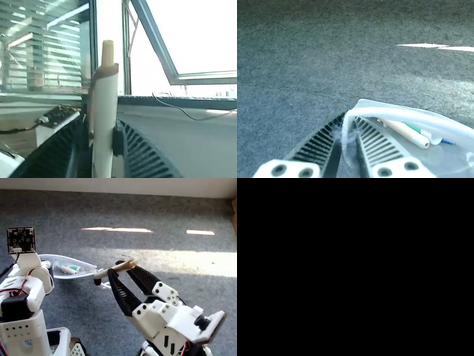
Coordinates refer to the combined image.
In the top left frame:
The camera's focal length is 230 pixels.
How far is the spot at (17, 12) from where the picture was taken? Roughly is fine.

28 in

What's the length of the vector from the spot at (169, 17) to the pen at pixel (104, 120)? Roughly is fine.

36 in

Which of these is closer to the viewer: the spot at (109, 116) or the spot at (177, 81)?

The spot at (109, 116)

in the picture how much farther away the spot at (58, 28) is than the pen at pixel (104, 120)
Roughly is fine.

27 in

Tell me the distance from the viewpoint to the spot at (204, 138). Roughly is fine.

21 in

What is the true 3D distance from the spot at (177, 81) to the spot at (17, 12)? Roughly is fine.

28 in

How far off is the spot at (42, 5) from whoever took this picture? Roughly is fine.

30 in

